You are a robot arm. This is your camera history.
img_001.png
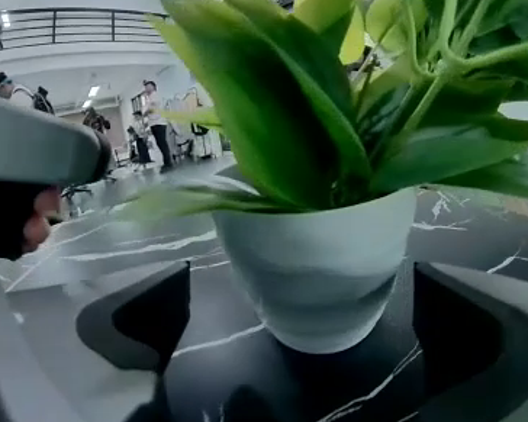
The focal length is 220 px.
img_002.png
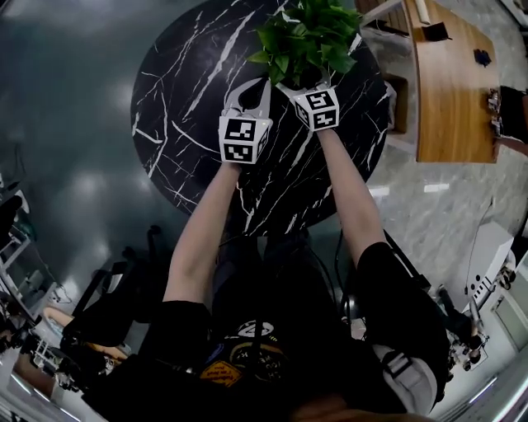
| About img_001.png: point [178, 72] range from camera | 4.3 meters. |
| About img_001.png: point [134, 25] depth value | 3.5 meters. |
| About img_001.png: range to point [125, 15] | 3.3 meters. |
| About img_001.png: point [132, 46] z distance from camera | 3.6 meters. |
